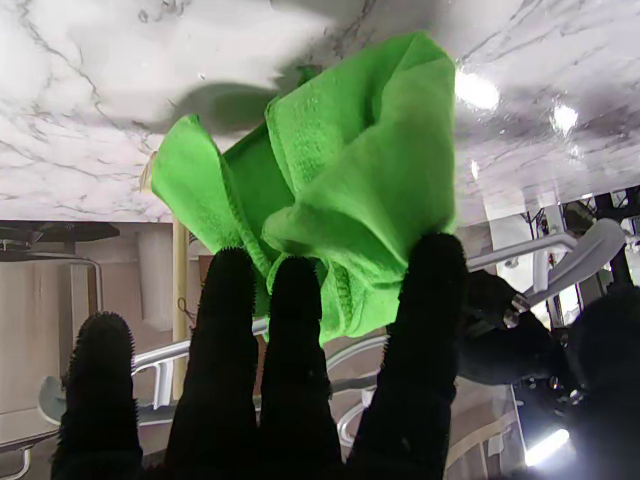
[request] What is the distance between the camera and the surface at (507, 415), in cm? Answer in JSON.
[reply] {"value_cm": 121.0}
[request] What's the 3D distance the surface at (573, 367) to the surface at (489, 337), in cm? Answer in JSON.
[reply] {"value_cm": 7.4}
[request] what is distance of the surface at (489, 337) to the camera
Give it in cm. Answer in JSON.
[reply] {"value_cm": 29.5}
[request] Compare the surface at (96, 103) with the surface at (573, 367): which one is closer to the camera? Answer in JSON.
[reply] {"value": "surface at (96, 103)"}
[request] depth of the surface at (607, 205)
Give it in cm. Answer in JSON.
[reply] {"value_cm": 100.5}
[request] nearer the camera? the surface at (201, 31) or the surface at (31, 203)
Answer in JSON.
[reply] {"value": "surface at (201, 31)"}
